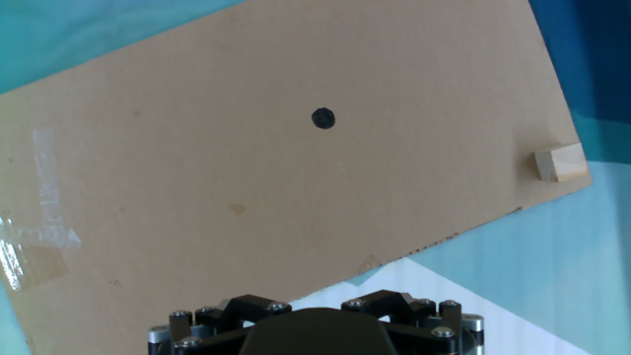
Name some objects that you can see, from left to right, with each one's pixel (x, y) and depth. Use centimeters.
brown cardboard sheet: [275, 149], 44.2 cm
wooden block: [560, 163], 41.7 cm

